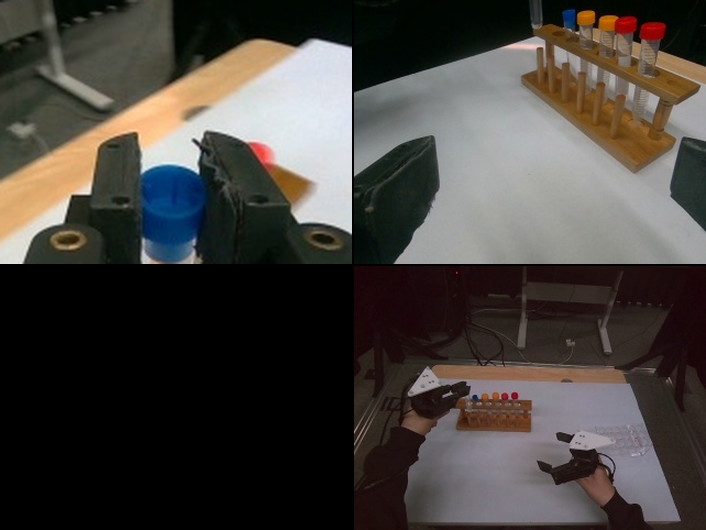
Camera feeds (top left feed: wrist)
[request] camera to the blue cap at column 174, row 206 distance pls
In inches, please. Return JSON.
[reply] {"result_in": 3.6}
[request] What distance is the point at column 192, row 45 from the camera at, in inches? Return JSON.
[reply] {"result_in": 65.2}
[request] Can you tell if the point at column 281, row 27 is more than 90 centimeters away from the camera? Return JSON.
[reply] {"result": true}
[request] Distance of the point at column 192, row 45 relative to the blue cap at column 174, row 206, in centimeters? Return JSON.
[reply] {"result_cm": 160.1}
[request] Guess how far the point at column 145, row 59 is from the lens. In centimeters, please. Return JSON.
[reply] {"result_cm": 209.3}
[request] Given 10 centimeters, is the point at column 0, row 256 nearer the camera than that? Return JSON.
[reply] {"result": false}
